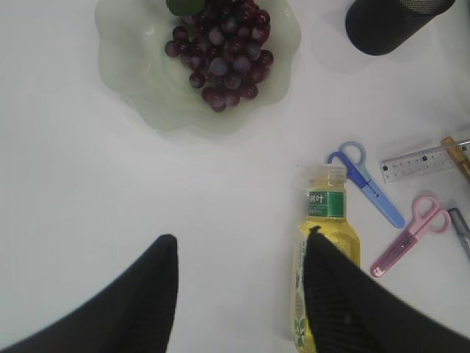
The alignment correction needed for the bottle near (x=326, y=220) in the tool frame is 9.5 centimeters right and 12.5 centimeters down.
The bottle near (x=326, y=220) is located 29.0 centimeters from the end effector's fingertips.
